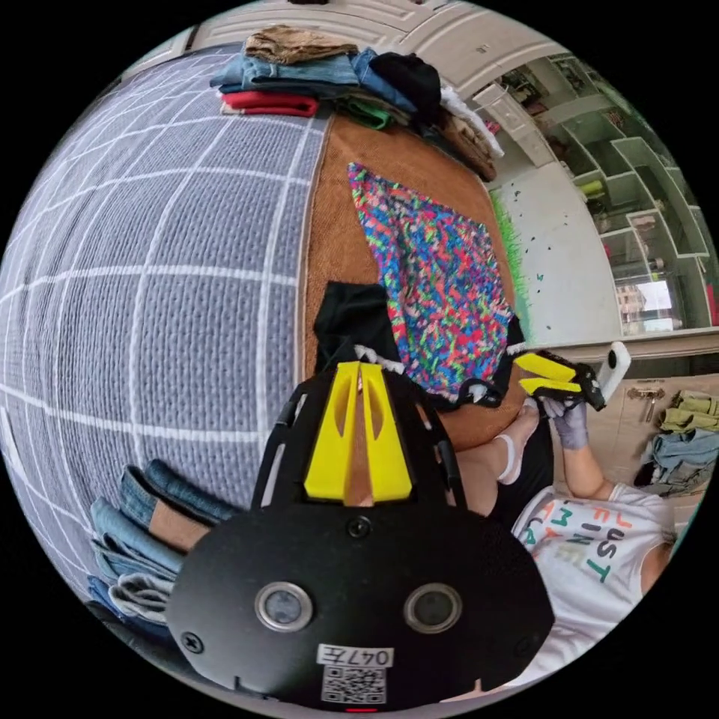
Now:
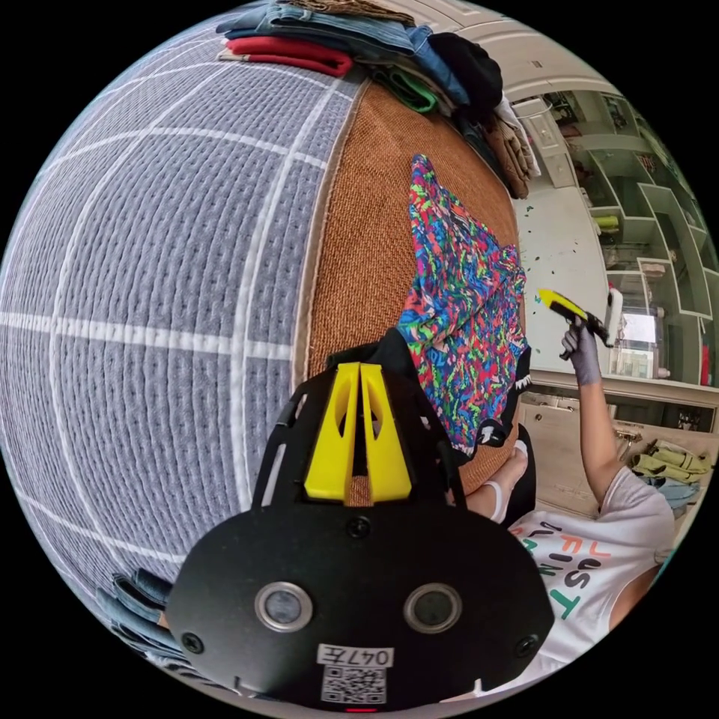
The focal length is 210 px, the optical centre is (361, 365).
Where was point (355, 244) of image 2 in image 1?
[332, 226]
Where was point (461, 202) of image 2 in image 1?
[420, 192]
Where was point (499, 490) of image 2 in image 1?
[511, 443]
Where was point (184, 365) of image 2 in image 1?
[233, 286]
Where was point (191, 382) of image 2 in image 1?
[236, 294]
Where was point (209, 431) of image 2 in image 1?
[243, 323]
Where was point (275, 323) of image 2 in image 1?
[286, 267]
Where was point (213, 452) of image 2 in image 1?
[243, 337]
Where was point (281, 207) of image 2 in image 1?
[285, 210]
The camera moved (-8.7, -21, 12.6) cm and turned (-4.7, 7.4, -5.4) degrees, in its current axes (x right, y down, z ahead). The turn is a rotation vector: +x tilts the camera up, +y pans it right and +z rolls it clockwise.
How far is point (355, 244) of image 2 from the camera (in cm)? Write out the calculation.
Same point in image 1: (332, 226)
Lens distortion: too large to triangulate
Depth by eye ≈ 29.9 cm
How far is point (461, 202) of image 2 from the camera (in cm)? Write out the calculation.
Same point in image 1: (420, 192)
Lens distortion: too large to triangulate
Depth by eye ≈ 48.0 cm
